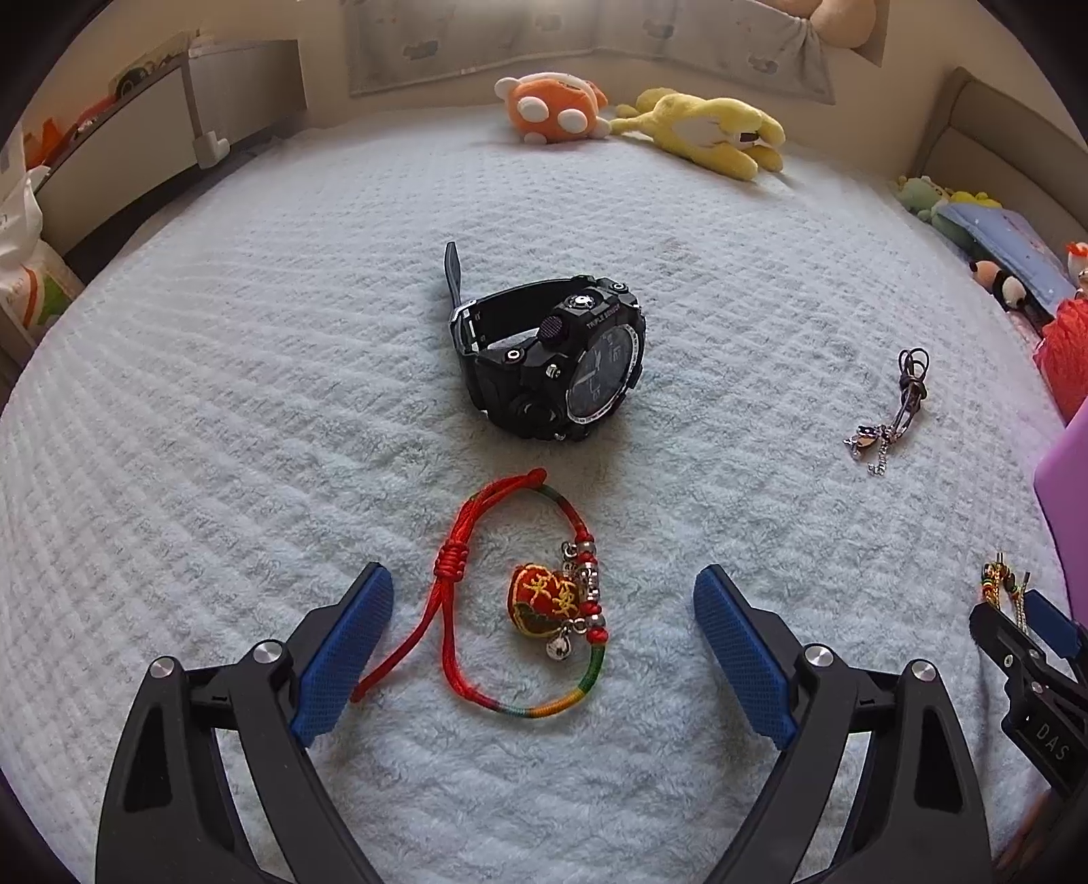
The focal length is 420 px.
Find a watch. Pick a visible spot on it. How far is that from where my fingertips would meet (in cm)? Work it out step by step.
Where the fingertips would meet: pixel (544, 564), depth: about 13.1 cm
Watch: pixel (565, 361), depth: about 12.2 cm
Ahead = object depth - fingertip depth = 12.2 - 13.1 = -0.9 cm
Right of the fingertips: about 0.6 cm
Down from the fingertips: about -6.3 cm
Straight-line distance = sqrt(ahead^2 + right^2 + down^2) = sqrt((-0.9)^2 + 0.6^2 + (-6.3)^2) = 6.4 cm
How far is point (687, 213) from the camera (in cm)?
28.1
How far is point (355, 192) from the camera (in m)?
0.301
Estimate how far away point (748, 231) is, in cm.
27.5
